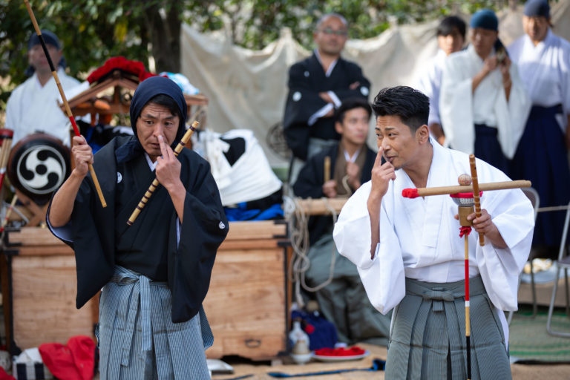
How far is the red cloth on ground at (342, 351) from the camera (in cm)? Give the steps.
Edge pixels: (314, 353), (364, 350)
Real size ≈ 36.2 cm
Size in pixels = √((364 − 314)² + (353 − 350)²) = 50 px
Focal length ≈ 1380 px
Distance = focal length × real size ÷ size in pixels = 1380 × 36.2 ÷ 50 = 999.1 cm
